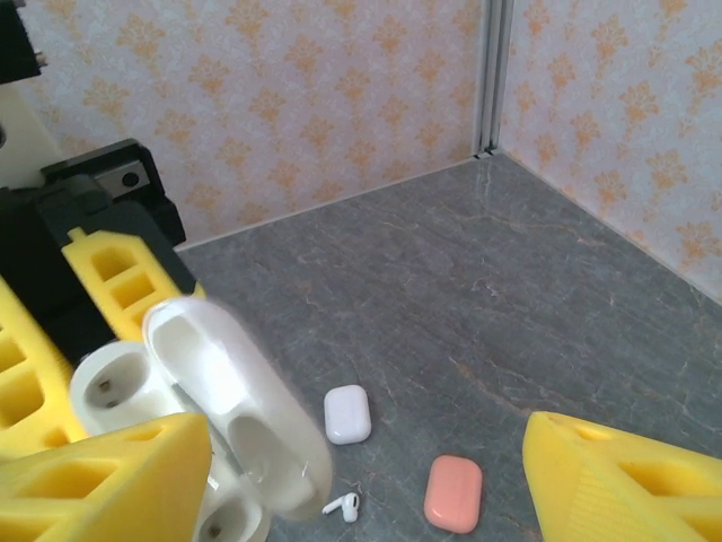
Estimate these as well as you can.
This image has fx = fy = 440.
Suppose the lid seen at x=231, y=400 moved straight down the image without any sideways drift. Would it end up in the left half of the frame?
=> yes
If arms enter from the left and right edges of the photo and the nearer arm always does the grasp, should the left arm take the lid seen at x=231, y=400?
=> yes
